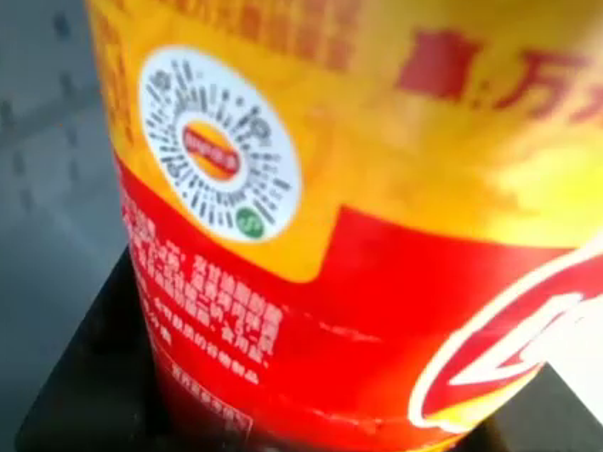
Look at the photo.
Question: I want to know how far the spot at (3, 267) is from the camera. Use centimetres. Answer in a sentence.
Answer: The spot at (3, 267) sits 15.6 cm from the camera.

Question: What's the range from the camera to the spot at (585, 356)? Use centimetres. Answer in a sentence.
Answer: From the viewpoint of this photo, the spot at (585, 356) is 23.9 cm away.

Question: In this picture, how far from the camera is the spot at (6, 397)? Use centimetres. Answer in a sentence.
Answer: The depth of the spot at (6, 397) is 13.7 cm.

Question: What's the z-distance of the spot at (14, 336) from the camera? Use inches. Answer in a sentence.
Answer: The range from the camera to the spot at (14, 336) is 5.8 in.

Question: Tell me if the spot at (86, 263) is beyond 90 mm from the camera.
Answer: yes

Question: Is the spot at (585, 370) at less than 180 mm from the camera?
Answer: no

